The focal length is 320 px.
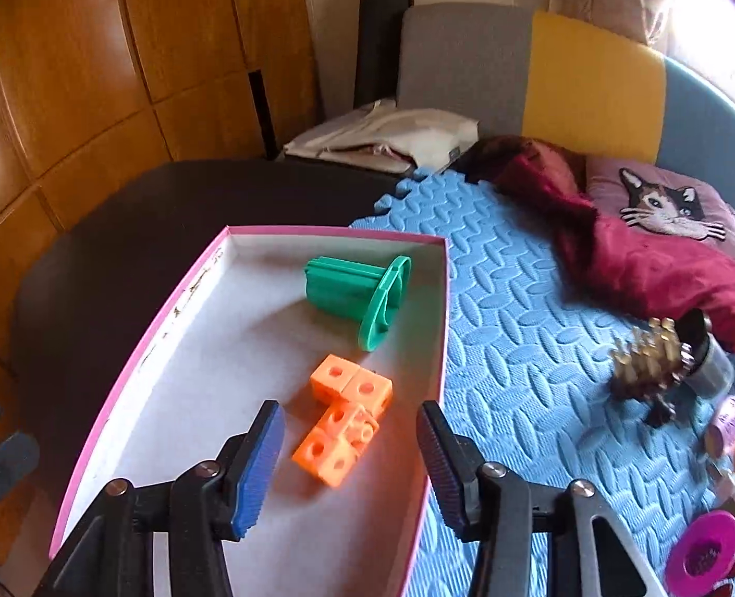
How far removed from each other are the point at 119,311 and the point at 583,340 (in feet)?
1.40

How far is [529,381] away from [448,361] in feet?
0.18

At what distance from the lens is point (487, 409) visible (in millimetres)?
167

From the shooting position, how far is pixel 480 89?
0.68 meters

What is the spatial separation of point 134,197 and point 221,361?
1.852ft

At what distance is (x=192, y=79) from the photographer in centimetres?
69.1

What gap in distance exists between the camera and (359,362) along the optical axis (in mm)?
190

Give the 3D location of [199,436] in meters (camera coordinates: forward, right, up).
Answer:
(0.158, -0.099, -0.081)

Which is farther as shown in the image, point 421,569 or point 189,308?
point 189,308

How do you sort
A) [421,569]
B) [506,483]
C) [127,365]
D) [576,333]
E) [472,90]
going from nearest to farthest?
[506,483], [421,569], [127,365], [576,333], [472,90]

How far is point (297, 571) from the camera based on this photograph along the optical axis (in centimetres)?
10.8

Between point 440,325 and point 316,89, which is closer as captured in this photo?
point 440,325

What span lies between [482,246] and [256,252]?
19.7cm

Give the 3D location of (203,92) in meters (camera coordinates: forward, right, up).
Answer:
(0.748, -0.494, 0.658)

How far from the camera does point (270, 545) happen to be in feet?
0.38

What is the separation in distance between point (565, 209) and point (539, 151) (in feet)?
0.73

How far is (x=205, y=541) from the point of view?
0.144ft

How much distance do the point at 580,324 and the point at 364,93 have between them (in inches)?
39.94

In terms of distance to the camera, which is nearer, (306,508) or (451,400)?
(306,508)

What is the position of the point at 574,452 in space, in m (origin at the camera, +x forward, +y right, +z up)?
(0.142, 0.122, -0.086)

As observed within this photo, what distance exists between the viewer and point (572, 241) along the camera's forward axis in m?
0.25

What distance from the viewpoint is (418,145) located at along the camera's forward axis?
482 mm

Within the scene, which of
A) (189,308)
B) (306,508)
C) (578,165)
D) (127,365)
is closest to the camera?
(306,508)
